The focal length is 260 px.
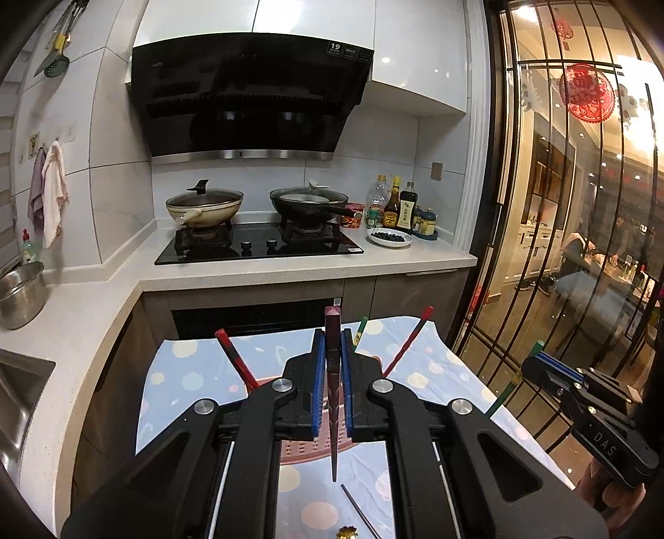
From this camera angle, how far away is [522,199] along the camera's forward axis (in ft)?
6.101

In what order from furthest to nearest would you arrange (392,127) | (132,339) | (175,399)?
(392,127) > (132,339) > (175,399)

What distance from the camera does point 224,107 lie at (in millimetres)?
809

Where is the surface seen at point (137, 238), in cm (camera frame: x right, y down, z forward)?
(-81.0, -12.9, 82.8)

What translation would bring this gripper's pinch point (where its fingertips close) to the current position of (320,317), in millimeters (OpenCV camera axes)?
(-43, 139, 773)

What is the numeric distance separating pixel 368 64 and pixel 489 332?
1.314 meters

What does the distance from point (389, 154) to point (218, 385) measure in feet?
4.513

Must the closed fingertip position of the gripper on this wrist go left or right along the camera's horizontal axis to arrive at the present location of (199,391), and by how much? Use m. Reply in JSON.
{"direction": "left", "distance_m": 0.247}

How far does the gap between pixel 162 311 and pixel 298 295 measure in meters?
0.466

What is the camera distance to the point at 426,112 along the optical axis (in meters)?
1.124

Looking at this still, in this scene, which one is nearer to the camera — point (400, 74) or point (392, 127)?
point (400, 74)

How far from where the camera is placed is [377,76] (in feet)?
2.483

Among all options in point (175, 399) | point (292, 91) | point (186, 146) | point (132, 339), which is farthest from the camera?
point (186, 146)

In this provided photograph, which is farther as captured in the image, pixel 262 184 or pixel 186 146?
pixel 262 184

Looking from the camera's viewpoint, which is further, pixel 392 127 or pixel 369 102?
pixel 392 127

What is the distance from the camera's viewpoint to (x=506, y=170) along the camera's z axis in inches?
36.21

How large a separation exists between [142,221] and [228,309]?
632mm

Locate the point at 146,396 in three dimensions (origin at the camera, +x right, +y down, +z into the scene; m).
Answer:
(-0.352, 0.240, 0.343)

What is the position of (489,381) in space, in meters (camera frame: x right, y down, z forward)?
(0.776, 0.559, 1.007)

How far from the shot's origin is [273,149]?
3.516 ft

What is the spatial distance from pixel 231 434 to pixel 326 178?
1323 mm

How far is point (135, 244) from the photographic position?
0.807 metres

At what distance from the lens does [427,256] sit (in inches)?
39.14

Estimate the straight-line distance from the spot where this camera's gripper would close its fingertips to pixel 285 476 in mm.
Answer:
308

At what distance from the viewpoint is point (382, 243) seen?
40.66 inches

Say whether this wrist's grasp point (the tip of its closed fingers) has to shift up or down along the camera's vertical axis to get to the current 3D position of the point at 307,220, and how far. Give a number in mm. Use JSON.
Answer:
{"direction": "up", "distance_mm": 225}

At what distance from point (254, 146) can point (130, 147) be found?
1.856 ft
